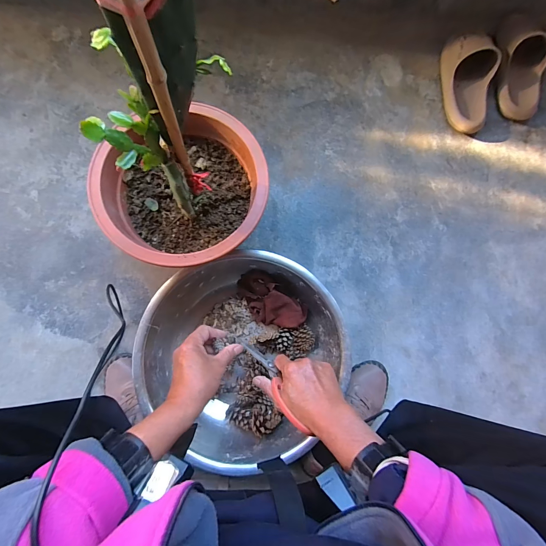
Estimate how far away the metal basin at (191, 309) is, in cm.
58.3
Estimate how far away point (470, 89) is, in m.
0.670
